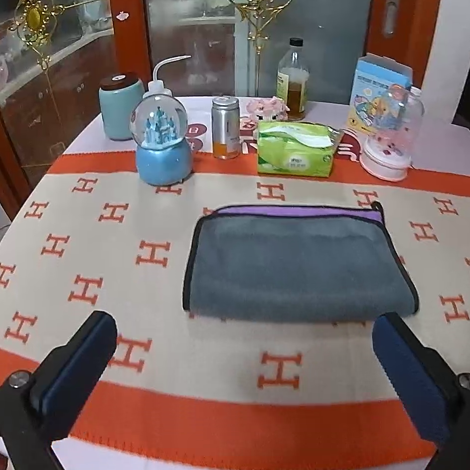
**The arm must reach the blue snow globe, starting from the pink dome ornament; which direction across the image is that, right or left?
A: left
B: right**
A

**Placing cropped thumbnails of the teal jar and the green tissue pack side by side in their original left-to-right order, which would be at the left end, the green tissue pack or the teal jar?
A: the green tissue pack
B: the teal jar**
B

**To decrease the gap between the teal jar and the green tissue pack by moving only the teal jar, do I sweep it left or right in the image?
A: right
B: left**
A

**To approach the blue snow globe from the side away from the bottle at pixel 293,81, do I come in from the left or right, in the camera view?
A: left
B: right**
A

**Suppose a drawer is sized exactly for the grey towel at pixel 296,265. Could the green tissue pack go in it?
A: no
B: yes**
B

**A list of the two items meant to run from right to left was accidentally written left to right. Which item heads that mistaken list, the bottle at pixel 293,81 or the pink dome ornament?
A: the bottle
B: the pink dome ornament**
A

